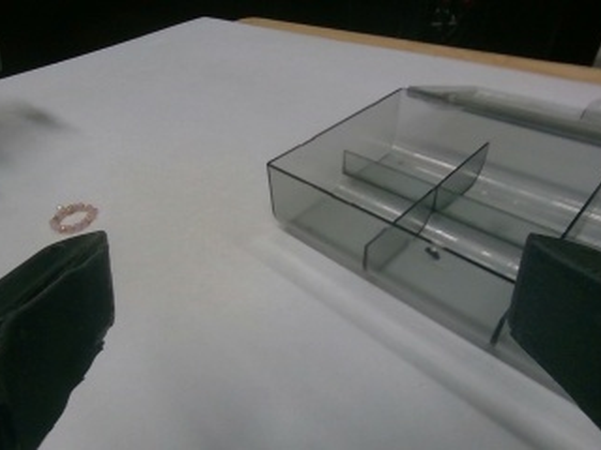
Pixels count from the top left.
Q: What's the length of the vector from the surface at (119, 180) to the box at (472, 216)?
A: Approximately 230 mm
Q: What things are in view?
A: A clear divided tray, a beaded ring, dark gripper fingers and a white surface
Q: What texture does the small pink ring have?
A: Beaded, bumpy
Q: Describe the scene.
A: A transparent grey tray with dividers sits on a white surface, on the right side of the view. A small pinkish beaded ring lies on the left. Two dark gripper fingers reach in from the lower edges, and the background is dark.
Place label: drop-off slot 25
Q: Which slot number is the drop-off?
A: 25
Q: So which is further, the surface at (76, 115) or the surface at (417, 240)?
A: The surface at (76, 115)
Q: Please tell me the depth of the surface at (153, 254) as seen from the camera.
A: Approximately 223 mm
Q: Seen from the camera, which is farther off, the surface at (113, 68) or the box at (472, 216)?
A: The surface at (113, 68)
